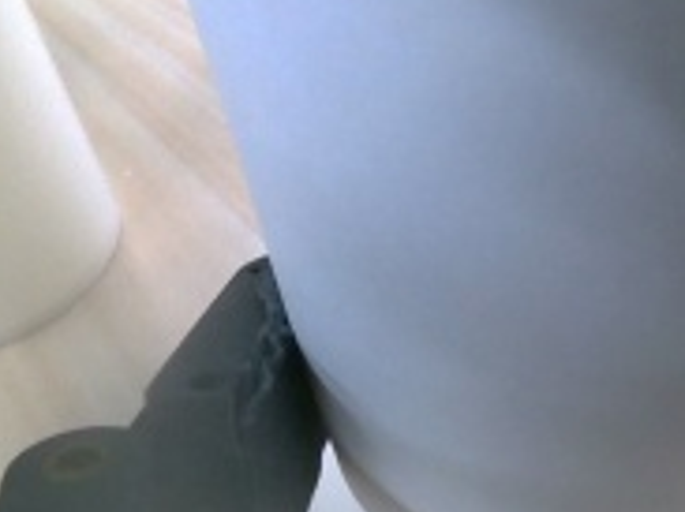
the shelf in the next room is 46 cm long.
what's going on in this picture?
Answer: a dark gripper finger is right up against a big, smooth pale bluish-grey object, with a rounded white object off to the left on a light wood-look surface.
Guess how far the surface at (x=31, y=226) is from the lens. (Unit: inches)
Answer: 6.6
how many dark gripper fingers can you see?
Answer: there's one dark gripper finger in view.
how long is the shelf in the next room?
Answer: the shelf in the next room is 46 cm long.
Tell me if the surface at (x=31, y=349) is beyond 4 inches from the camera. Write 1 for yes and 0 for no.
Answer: 1
